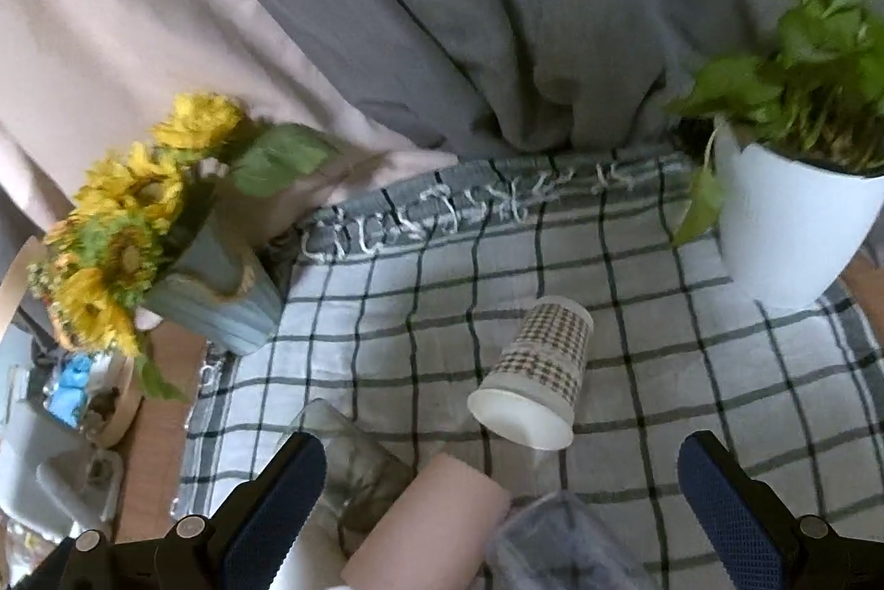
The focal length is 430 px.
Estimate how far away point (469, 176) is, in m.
0.436
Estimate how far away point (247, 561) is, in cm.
6.4
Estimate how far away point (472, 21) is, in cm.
29.3
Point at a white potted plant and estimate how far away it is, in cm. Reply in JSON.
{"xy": [802, 180], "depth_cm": 19.0}
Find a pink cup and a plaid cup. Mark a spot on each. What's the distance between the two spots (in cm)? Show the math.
Pink cup: pixel (424, 540), depth ≈ 22.0 cm
Plaid cup: pixel (536, 376), depth ≈ 26.0 cm
Offset across the image ≈ 11.3 cm
Depth offset = 26.0 - 22.0 = 4.0 cm
Distance = sqrt(offset across the image^2 + depth offset^2) = sqrt(11.3^2 + 4.0^2) = 12.0 cm
